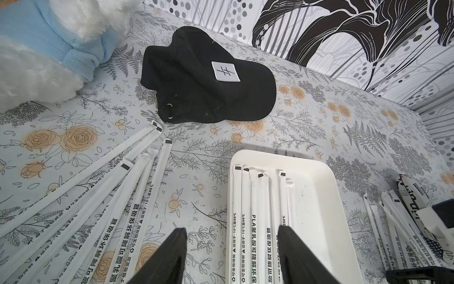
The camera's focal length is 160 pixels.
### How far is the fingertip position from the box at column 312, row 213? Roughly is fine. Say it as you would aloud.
Twenty-three centimetres

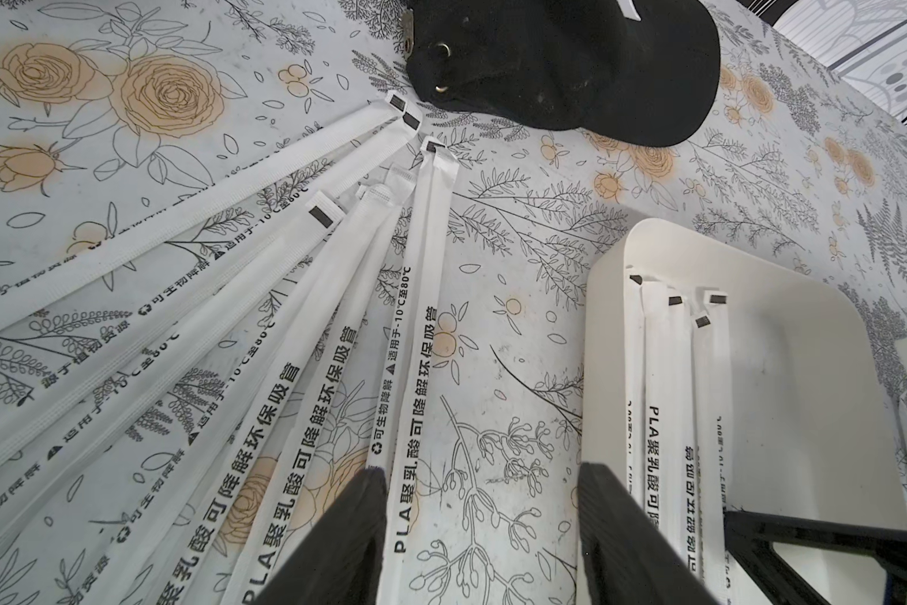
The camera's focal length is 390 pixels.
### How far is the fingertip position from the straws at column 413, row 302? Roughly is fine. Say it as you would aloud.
Nine centimetres

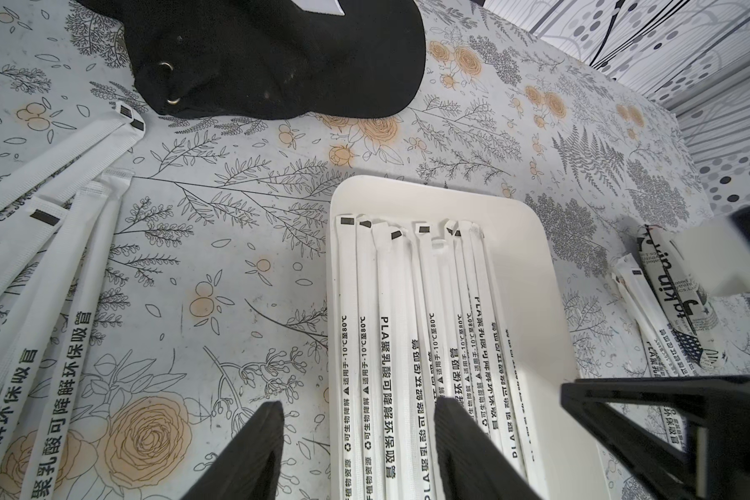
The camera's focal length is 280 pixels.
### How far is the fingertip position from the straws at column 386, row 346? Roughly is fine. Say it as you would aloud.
Ten centimetres

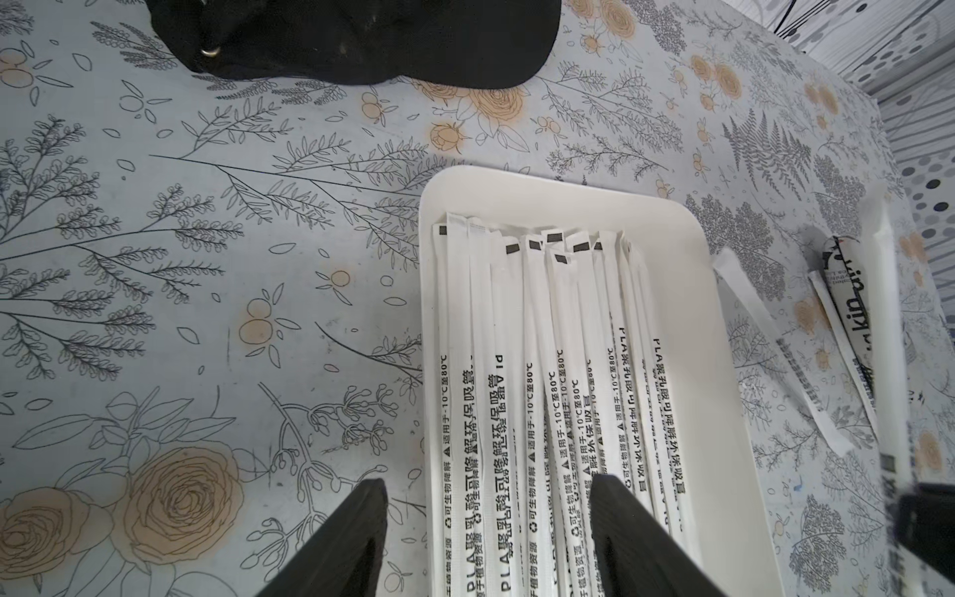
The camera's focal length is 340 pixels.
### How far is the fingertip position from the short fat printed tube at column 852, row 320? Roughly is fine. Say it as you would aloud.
Forty centimetres

